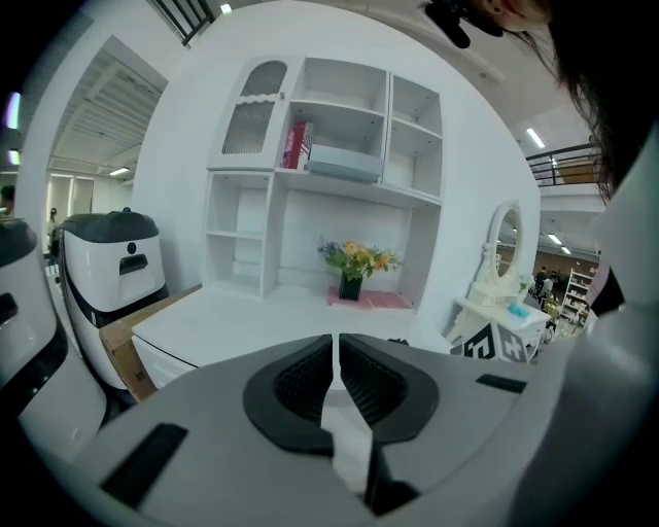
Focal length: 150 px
Say the depth of the spot at pixel (261, 311). Reply in plain English. Approximately 518mm.
Which is the far one, the spot at pixel (204, 168) or the spot at pixel (227, 161)? Reply in plain English. Looks like the spot at pixel (204, 168).
how far away is the spot at pixel (205, 363) from the camera in this shot
Reply in plain English. Roughly 251mm from the viewpoint.
So how far away from us is the spot at pixel (358, 277) in this picture? Reply in plain English. Around 626mm.
Estimate depth: the spot at pixel (251, 161). Reply in plain English. Roughly 483mm.
What depth does the camera see the spot at pixel (348, 279) at? Reply in plain English. Somewhere near 627mm.
